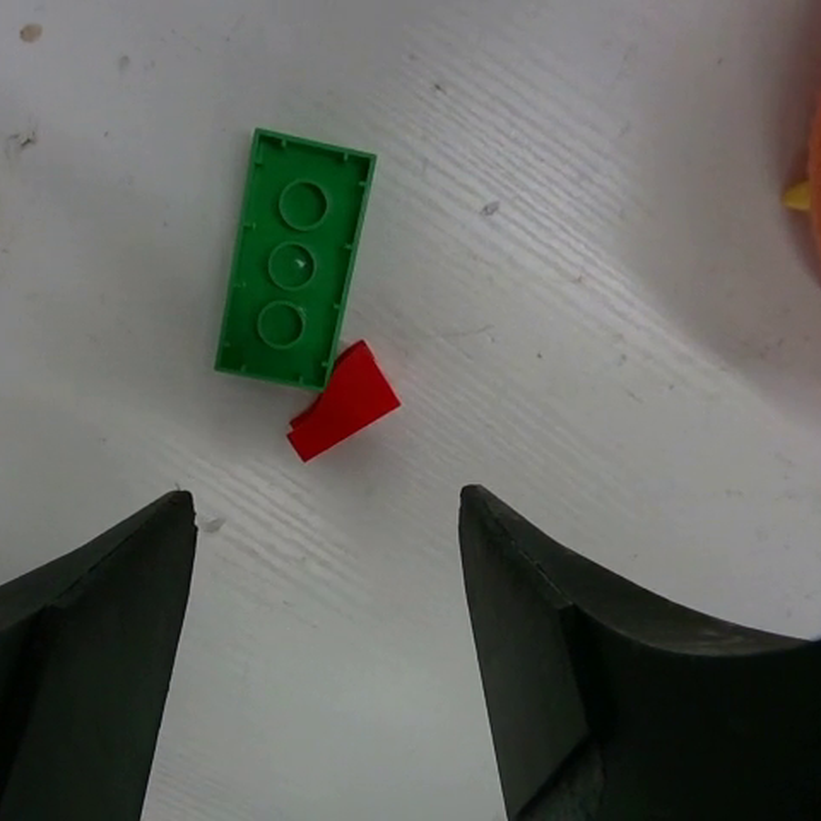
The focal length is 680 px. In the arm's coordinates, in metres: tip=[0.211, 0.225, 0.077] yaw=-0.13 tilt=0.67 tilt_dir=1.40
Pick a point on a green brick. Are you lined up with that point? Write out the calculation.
Green brick: pixel (307, 189)
Going straight down, the gripper lands at: (328, 455)
Error right in the image ≈ -0.004 m
Error up in the image ≈ 0.071 m
Image right, in the arm's axes = (cos(yaw), sin(yaw)) = (cos(-0.13), sin(-0.13)) = (0.992, -0.130)
Image up, in the arm's axes = (-sin(yaw), cos(yaw)) = (0.130, 0.992)
Move = error right × image right + error up × image up = -0.004 × (0.992, -0.130) + 0.071 × (0.130, 0.992) = (0.005, 0.071) m
Target = tip + move = (0.211, 0.225) + (0.005, 0.071) = (0.216, 0.296) m
Distance to move = √(0.005² + 0.071²) = 0.071 m
Lined up (within 0.02 m)? 0.071 ≥ 0.02, so no
